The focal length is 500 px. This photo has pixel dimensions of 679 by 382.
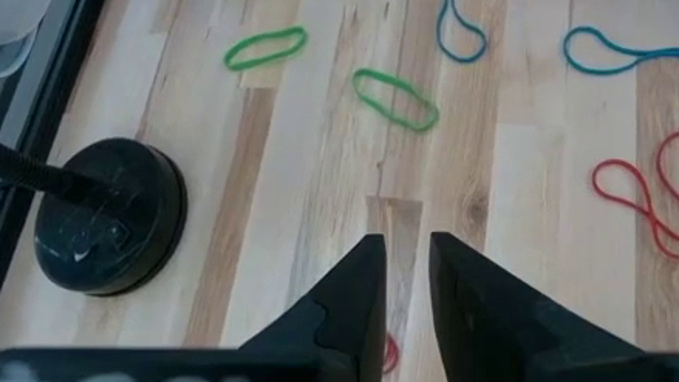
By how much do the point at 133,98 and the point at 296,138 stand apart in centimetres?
17.5

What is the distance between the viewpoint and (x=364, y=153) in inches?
14.46

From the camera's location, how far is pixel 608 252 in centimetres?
29.3

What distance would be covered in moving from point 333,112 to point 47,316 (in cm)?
28.7

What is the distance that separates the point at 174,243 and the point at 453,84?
0.803 feet

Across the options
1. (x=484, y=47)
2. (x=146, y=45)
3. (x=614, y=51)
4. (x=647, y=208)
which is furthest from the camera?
(x=146, y=45)

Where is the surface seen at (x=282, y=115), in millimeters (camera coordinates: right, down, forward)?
(-45, -61, 402)

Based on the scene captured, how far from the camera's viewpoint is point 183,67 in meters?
0.45

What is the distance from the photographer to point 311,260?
358mm

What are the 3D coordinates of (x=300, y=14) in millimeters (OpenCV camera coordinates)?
(-33, -151, 425)

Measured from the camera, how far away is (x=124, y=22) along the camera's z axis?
0.50 metres

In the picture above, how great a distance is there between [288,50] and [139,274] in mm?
212

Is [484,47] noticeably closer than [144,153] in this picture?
Yes

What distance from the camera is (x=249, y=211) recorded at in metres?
0.39

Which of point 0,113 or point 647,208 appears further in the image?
point 0,113

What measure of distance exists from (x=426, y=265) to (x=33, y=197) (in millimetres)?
364

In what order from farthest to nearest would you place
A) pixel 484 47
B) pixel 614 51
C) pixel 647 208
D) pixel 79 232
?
pixel 79 232 → pixel 484 47 → pixel 614 51 → pixel 647 208

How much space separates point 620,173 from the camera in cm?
30.3

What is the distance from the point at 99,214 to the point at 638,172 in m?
0.38

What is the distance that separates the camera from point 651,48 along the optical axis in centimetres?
31.7

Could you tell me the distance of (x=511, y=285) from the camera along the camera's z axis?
7.8cm

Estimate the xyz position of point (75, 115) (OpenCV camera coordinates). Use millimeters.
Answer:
(-250, -72, 482)

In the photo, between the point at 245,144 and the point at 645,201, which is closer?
the point at 645,201
